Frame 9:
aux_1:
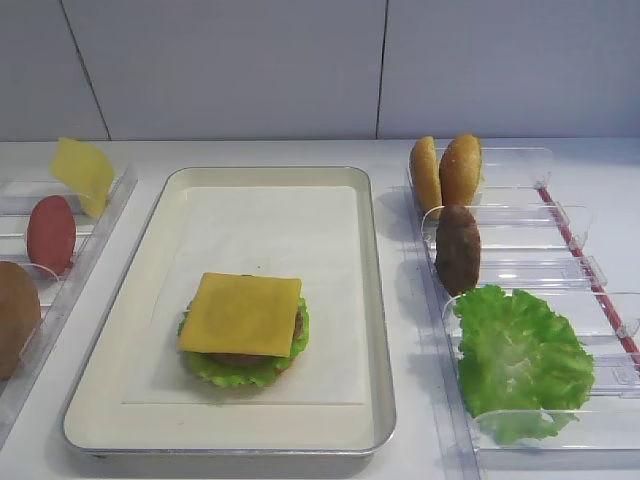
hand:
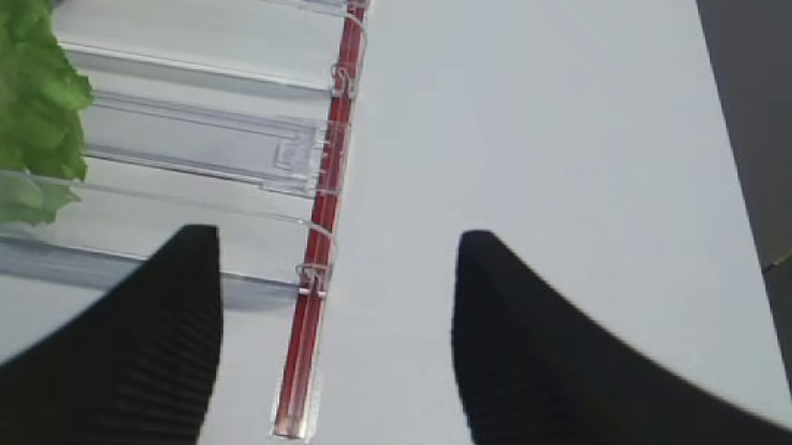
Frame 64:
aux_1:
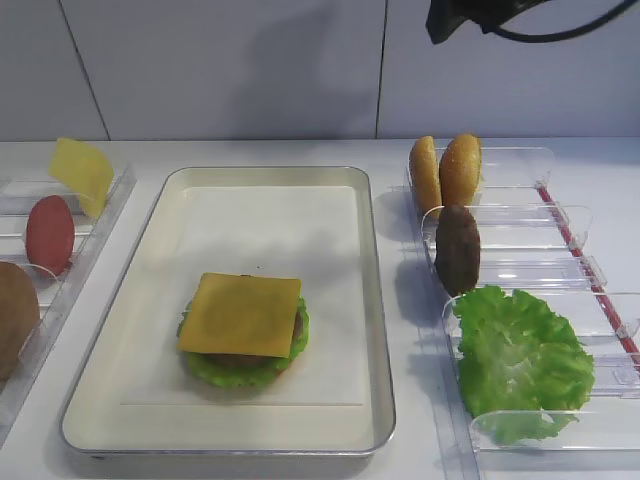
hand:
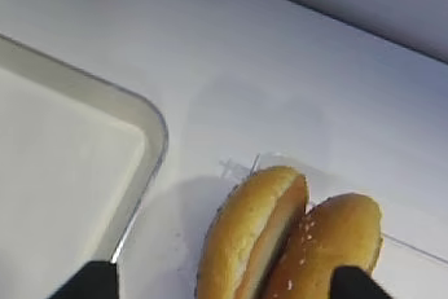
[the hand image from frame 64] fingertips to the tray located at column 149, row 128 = 27.1 centimetres
